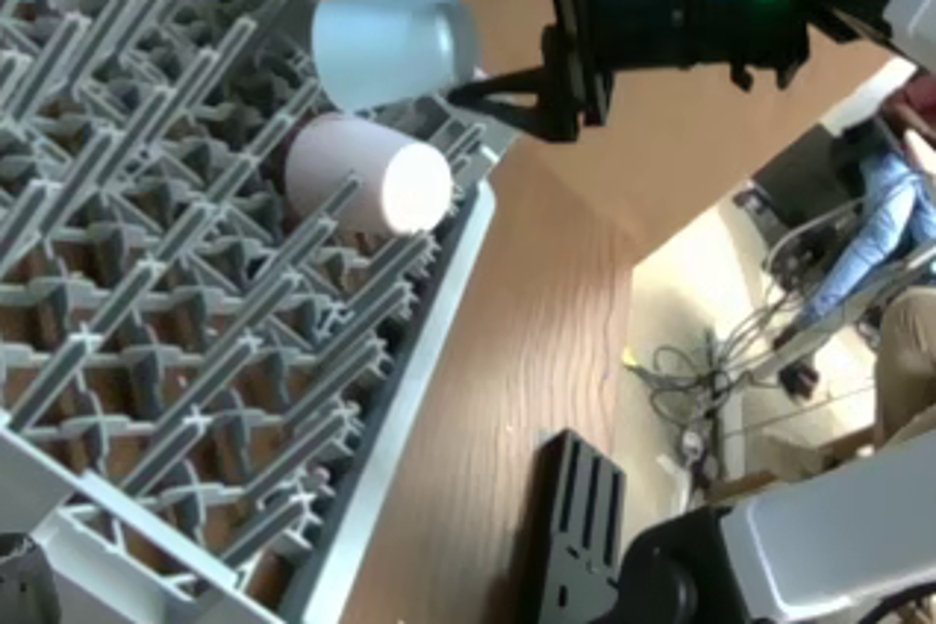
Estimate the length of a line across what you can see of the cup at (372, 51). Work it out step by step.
Physical span: about 9.8 cm
Endpoints: (313, 51), (478, 51)
Apparent span = 478 - 313 = 165 px
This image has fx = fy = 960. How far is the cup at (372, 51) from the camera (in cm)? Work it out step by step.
Distance = focal length * physical span / apparent span = 960 * 9.8 / 165 = 57.0 cm
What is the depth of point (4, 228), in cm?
40.4
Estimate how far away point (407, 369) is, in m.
0.59
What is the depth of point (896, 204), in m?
3.34
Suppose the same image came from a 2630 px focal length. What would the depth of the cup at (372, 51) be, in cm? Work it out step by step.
Distance = focal length * physical span / apparent span = 2630 * 9.8 / 165 = 156.2 cm
